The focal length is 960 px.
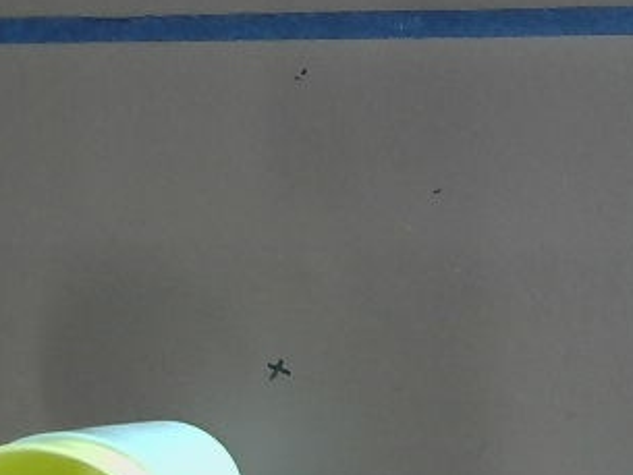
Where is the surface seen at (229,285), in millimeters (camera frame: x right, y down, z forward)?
(-31, 17, 351)

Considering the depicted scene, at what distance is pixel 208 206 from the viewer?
354mm

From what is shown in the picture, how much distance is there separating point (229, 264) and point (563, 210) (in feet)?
0.397

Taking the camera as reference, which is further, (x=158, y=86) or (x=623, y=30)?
(x=158, y=86)

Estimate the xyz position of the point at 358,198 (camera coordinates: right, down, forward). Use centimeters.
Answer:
(1.5, -1.4, 34.3)

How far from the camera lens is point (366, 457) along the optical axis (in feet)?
1.114

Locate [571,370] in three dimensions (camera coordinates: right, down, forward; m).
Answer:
(0.088, 0.046, 0.326)

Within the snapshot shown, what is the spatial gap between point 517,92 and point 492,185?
0.034 m

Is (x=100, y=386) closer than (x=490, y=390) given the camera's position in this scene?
No

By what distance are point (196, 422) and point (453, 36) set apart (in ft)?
0.545

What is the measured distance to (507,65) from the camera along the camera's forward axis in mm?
333

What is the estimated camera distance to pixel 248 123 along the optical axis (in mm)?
351

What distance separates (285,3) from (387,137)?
0.062 meters

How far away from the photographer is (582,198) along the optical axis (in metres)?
0.327

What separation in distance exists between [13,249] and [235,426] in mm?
105

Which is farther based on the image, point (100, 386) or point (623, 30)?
point (100, 386)

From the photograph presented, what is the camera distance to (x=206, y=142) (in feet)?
1.163

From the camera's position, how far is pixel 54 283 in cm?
36.5

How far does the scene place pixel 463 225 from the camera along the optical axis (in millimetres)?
335

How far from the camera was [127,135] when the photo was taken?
0.360 m

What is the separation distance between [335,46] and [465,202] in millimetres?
73
